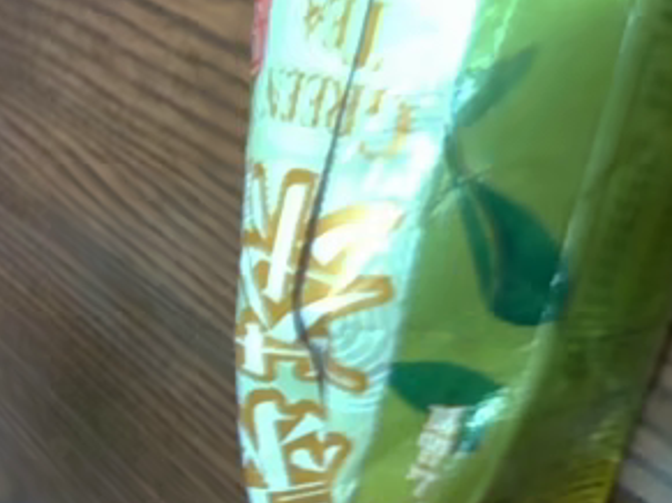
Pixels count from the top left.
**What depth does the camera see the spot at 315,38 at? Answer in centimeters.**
7.3

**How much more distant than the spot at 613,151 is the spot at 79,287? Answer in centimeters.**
14.3

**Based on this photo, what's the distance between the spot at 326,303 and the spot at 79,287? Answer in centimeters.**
15.0

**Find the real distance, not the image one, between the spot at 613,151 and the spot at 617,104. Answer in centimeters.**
0.4

